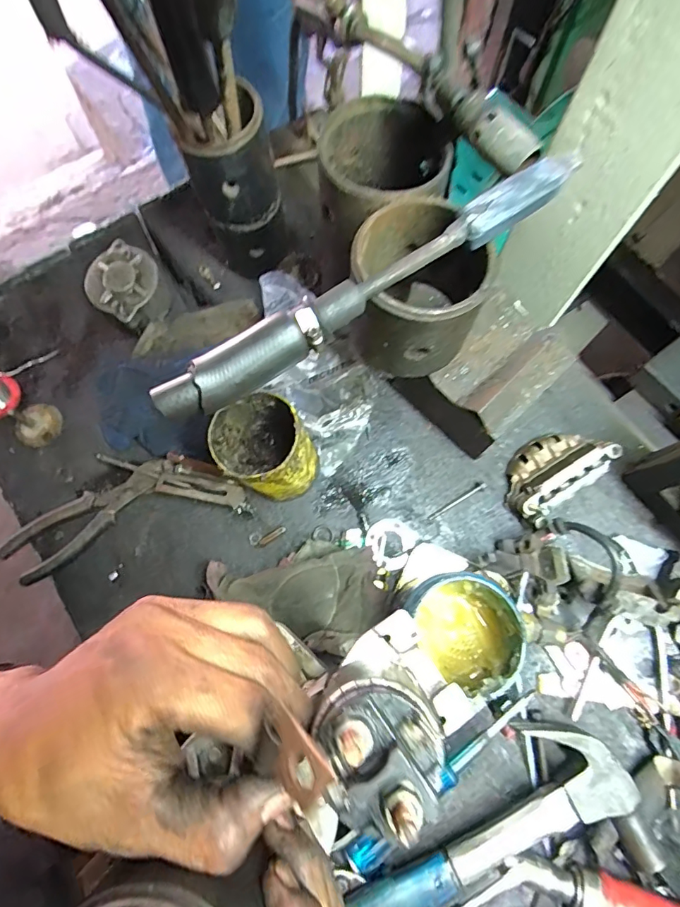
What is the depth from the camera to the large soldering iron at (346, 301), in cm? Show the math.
Edges: (156, 409), (580, 162)
Physical span parallel to the image plane ≈ 27.7 cm
Span in the image = √((580 − 156)² + (409 − 162)²) = 491 px
Focal length ≈ 470 px
Depth = focal length × physical span ÷ span in the image = 470 × 27.7 ÷ 491 = 26.5 cm
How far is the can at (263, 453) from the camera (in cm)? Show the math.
Edges: (239, 400), (290, 499)
Physical span parallel to the image plane ≈ 10.1 cm
Span in the image = √((290 − 239)² + (499 − 400)²) = 111 px
Depth = focal length × physical span ÷ span in the image = 470 × 10.1 ÷ 111 = 42.8 cm
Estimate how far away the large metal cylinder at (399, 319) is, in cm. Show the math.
Edges: (422, 197), (422, 377)
Physical span parallel to the image plane ≈ 12.1 cm
Span in the image = 377 − 197 = 180 px
Depth = focal length × physical span ÷ span in the image = 470 × 12.1 ÷ 180 = 31.6 cm
